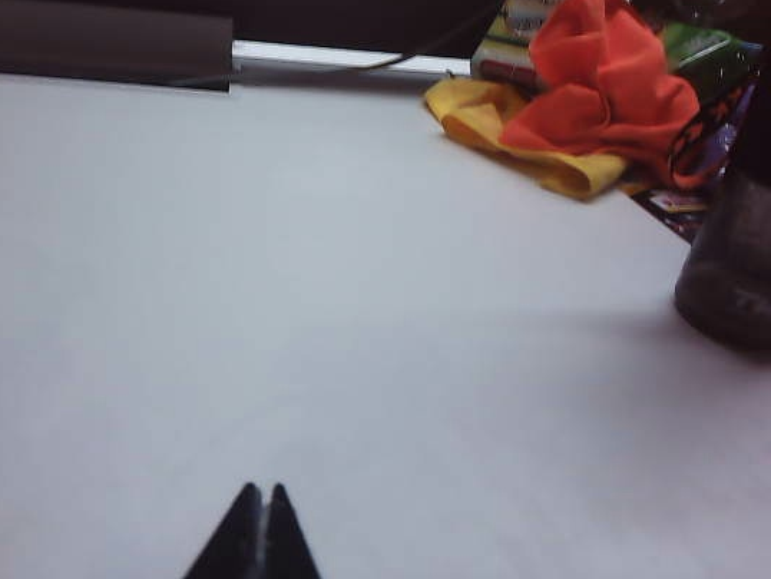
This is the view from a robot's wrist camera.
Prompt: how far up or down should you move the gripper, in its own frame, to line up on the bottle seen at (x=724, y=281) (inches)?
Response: down 5.7

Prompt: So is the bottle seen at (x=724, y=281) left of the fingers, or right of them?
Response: right

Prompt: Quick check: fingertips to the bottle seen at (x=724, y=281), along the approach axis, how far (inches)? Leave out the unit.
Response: 10.1

